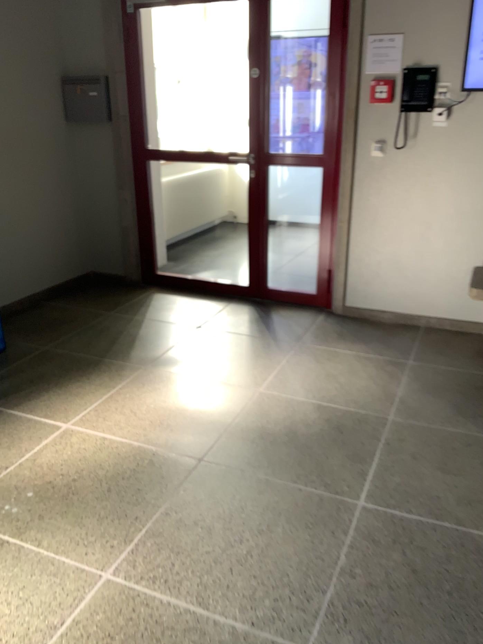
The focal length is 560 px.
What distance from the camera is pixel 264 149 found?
3980 mm

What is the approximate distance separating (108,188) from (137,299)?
3.20 feet

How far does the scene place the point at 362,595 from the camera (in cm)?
175

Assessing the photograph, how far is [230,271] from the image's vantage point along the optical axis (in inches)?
187

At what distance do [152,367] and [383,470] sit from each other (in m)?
1.47

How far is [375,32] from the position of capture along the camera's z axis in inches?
133

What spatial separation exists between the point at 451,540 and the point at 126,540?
1.15 meters

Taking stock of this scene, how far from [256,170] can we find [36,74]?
5.65 ft

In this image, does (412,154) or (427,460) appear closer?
(427,460)

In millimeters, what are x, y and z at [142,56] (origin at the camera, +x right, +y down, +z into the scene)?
(-732, -1965, 4136)

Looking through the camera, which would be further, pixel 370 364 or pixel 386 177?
pixel 386 177

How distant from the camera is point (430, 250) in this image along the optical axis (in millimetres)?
3663

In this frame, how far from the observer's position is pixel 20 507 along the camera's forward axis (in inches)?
84.5

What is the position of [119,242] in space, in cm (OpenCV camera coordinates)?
(-103, -67, 473)

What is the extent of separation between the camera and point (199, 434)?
2597 millimetres

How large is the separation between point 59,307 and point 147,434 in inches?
77.9

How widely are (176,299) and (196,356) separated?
1.10m

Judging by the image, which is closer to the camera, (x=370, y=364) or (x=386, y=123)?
(x=370, y=364)

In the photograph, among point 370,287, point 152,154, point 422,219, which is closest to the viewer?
point 422,219

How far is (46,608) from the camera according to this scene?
172 cm

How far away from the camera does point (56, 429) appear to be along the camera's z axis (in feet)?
8.70

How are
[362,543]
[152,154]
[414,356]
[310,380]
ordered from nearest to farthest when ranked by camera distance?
[362,543], [310,380], [414,356], [152,154]

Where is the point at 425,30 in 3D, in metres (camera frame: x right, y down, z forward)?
(1.07, -1.70, 3.25)
